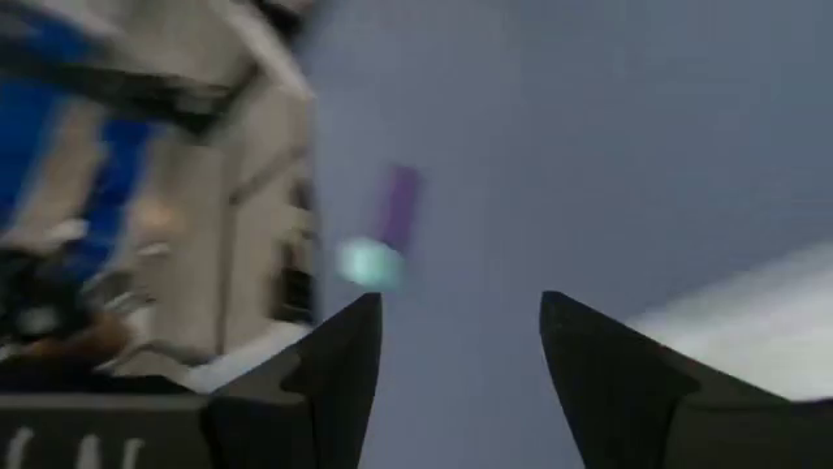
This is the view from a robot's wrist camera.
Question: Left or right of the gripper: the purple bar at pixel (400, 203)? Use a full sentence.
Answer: To reach the purple bar at pixel (400, 203), the hand has to go left.

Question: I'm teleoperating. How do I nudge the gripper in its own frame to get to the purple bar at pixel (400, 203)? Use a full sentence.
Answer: In the end effector's own frame, reaching the purple bar at pixel (400, 203) takes a move of 0.026 metres to the left, 0.047 metres down and 0.264 metres forward.

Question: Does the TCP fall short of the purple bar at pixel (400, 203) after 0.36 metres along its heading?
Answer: nope

